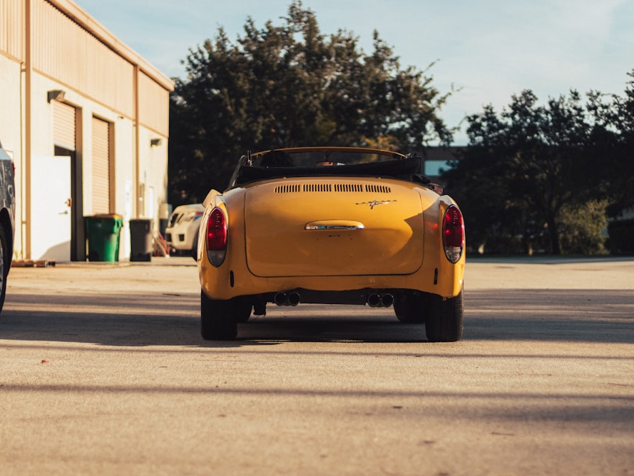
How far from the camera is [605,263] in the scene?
29.4m

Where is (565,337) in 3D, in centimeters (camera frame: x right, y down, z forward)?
(188, 75, 798)

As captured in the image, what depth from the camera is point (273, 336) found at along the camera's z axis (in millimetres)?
8136

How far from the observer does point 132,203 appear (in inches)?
1293

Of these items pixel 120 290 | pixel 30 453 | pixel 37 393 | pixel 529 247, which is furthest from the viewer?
pixel 529 247

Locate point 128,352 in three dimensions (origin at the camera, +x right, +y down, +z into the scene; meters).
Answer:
(-1.23, 0.75, 6.95)

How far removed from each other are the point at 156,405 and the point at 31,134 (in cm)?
1873

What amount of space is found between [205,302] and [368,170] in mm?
1616

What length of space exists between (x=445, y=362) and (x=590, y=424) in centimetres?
202

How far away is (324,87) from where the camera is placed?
5106 cm

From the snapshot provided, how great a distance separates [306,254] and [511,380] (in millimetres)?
1926

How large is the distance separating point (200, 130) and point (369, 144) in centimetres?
818

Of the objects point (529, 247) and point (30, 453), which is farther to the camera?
point (529, 247)

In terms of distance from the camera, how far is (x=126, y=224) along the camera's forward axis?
31.8 metres

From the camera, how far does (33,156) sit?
22.7 metres

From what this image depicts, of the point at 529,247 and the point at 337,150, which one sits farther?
the point at 529,247

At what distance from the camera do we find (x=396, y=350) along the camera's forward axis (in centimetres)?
702

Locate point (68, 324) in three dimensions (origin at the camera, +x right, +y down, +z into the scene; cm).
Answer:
(-212, 74, 904)

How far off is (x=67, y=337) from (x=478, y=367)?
331 centimetres

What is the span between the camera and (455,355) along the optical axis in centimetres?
675

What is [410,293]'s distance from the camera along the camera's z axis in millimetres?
7167

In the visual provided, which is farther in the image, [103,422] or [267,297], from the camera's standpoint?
[267,297]

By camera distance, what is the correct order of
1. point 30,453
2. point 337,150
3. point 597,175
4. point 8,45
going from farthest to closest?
point 597,175, point 8,45, point 337,150, point 30,453
